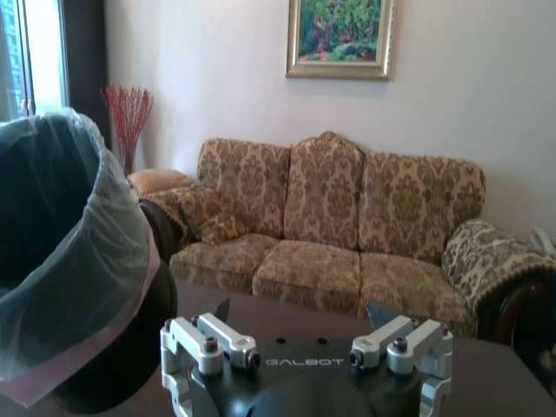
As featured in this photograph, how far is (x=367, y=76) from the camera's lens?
7.033 feet

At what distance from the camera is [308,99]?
7.537 ft

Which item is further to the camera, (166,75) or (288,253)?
(166,75)

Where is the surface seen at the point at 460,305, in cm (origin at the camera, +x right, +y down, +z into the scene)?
(84.7, 32.9, 132.8)

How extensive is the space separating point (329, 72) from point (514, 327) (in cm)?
168.4

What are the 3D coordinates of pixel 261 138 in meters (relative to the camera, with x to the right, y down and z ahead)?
(-0.168, -0.474, 2.415)

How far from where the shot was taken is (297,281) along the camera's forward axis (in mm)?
1472

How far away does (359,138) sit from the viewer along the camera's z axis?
7.303 ft

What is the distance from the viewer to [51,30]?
2.386 meters

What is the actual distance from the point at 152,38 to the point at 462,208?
2.745 m

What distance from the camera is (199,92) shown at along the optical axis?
99.69 inches

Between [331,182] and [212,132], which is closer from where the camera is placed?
[331,182]

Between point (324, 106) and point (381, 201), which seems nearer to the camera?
point (381, 201)

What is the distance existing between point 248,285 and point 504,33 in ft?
6.946

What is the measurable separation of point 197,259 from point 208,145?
0.855 m

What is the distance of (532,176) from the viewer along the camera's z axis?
1956 millimetres

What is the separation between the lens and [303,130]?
2335mm
